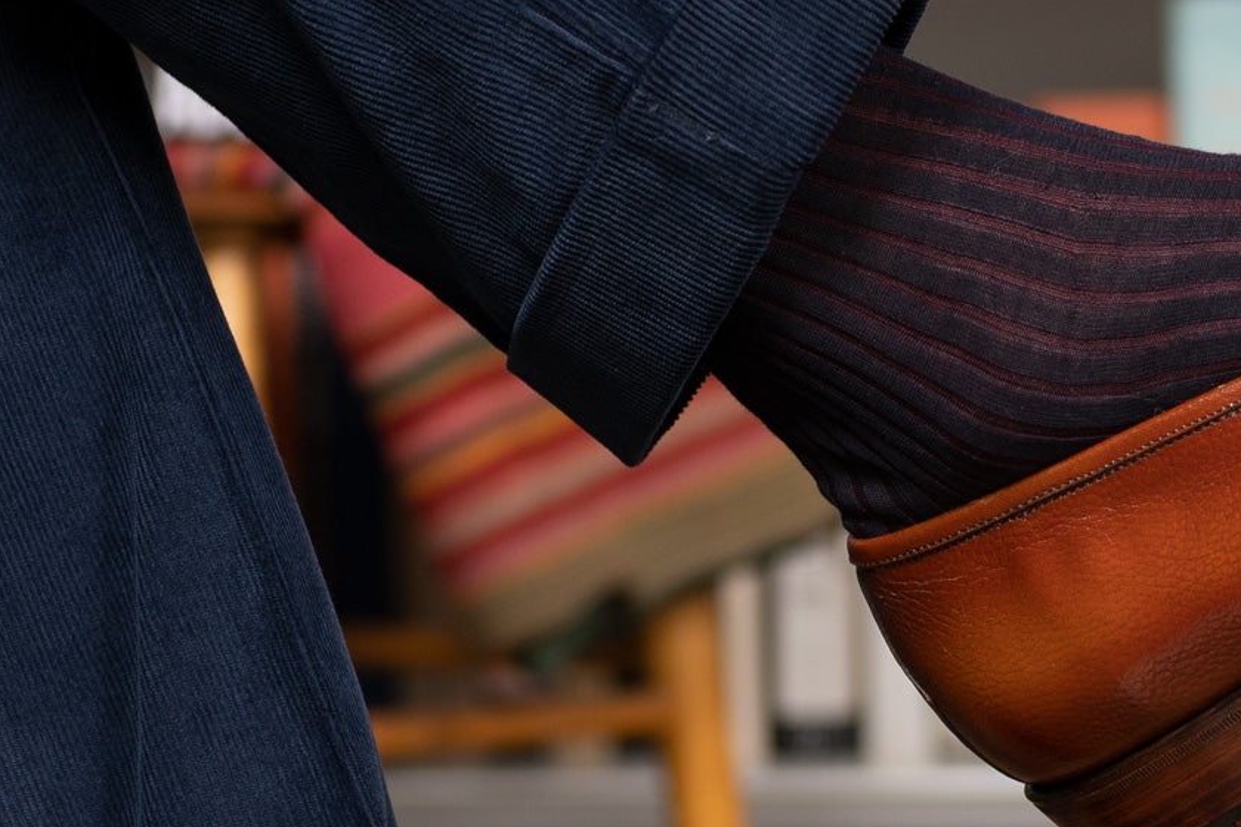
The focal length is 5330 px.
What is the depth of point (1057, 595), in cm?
131.4
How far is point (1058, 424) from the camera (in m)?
1.31
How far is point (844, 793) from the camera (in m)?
2.46
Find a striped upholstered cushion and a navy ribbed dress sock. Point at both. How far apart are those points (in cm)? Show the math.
Striped upholstered cushion: pixel (541, 471), depth ≈ 220.0 cm
Navy ribbed dress sock: pixel (1027, 288), depth ≈ 131.2 cm
Offset across the image ≈ 20.2 cm
Depth offset = 220.0 − 131.2 = 88.8 cm
Total distance = √(offset across the image² + depth offset²) = √(20.2² + 88.8²) = 91.1 cm
